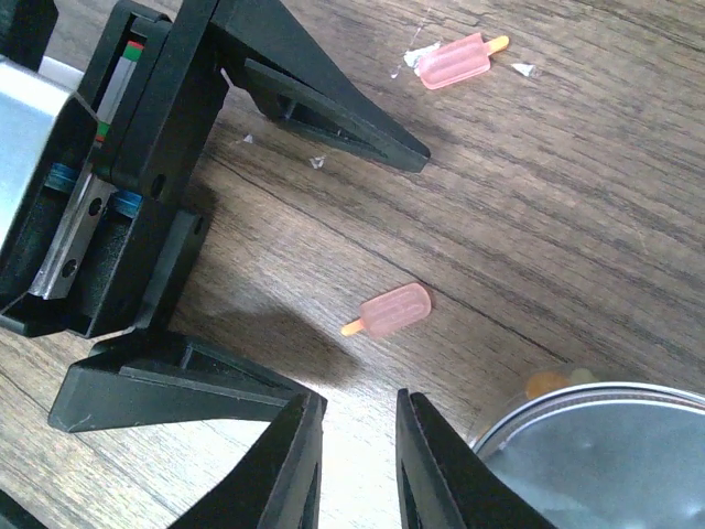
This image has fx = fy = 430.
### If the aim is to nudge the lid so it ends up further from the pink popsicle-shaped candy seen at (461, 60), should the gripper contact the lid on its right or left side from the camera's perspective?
left

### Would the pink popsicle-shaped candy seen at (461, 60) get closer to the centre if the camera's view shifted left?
no

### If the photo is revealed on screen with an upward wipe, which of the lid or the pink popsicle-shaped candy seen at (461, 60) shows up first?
the lid

